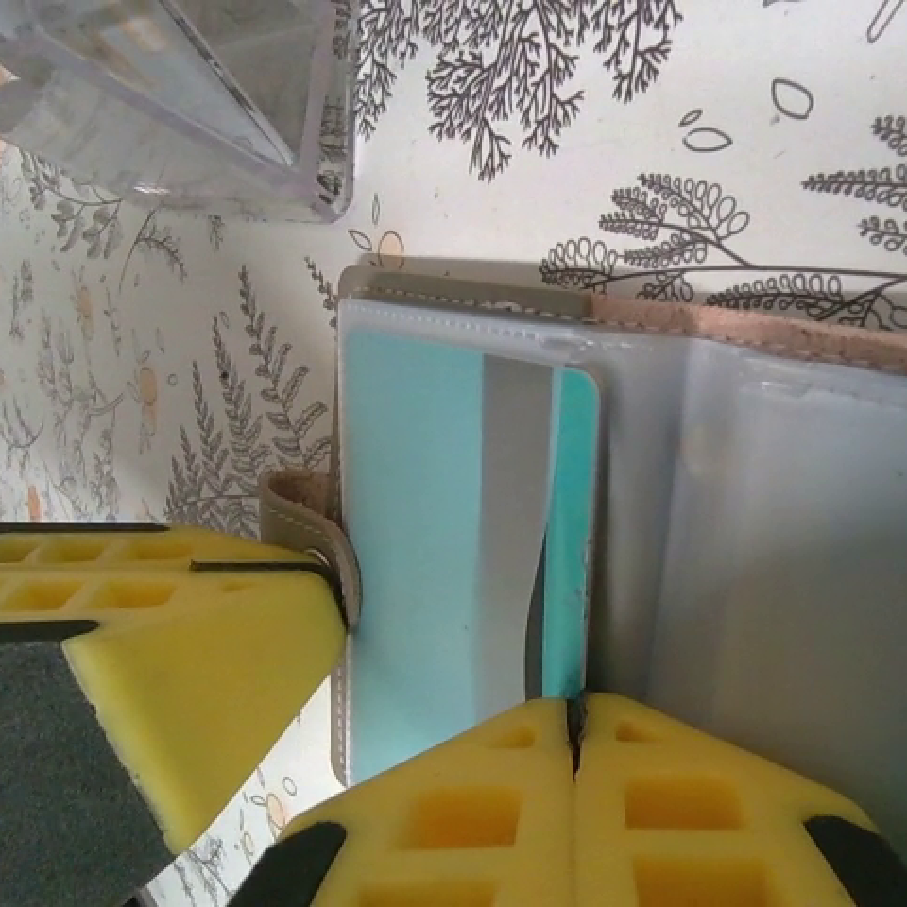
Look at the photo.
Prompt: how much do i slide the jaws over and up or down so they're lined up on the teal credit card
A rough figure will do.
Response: Move 1 centimeter to the left and 3 centimeters up.

